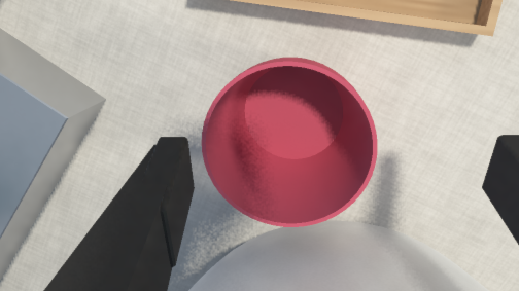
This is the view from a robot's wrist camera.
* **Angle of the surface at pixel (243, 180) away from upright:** 7°
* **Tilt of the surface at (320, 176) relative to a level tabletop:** 79°
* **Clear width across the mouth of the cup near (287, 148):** 2.2 inches
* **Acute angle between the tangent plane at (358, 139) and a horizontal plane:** 82°
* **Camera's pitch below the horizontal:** 69°
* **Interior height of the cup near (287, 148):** 1.7 inches
